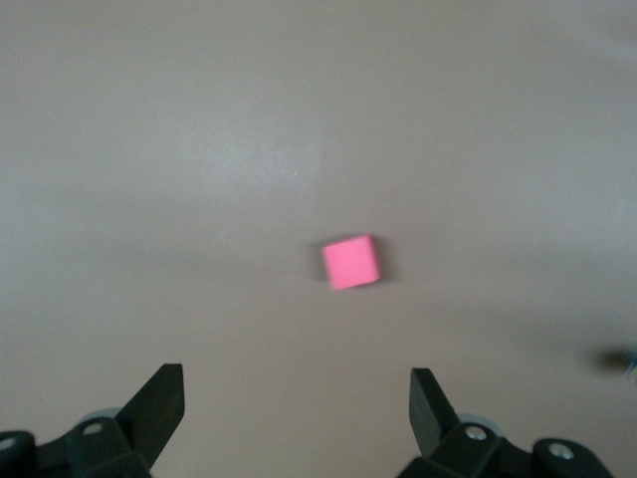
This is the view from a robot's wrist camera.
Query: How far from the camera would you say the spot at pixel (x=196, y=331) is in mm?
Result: 624 mm
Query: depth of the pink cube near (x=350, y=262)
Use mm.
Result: 503 mm
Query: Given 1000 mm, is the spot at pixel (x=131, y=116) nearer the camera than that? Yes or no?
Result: Yes
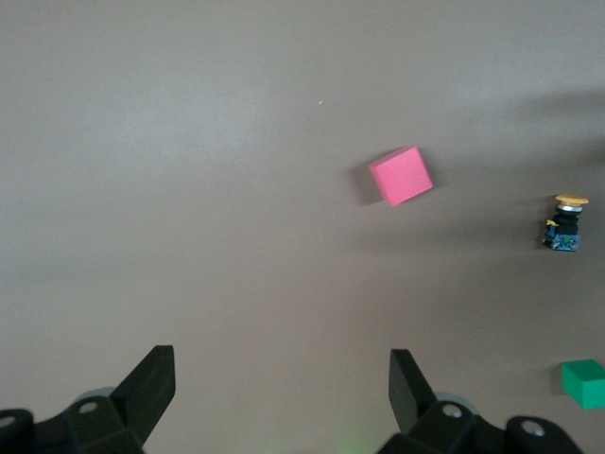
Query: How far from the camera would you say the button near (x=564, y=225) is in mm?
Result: 524 mm
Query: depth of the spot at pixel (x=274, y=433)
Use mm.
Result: 659 mm
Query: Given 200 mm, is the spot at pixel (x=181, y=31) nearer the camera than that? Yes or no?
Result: No
